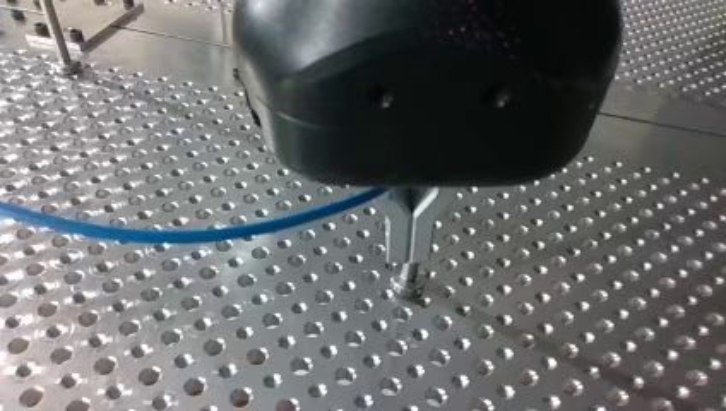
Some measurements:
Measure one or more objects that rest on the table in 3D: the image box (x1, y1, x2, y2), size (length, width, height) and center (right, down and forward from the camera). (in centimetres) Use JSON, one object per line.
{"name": "metal post", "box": [392, 262, 423, 300], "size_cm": [1.5, 0.9, 1.6], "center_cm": [2.3, 3.8, 26.0]}

